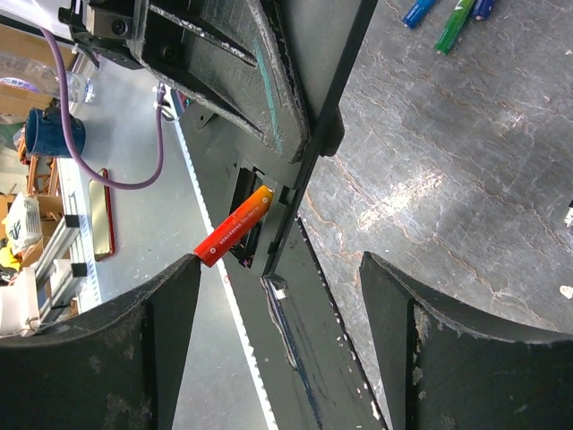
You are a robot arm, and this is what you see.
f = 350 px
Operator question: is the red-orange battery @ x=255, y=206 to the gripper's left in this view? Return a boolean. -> True
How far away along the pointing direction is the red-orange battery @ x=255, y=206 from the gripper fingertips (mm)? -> 18 mm forward.
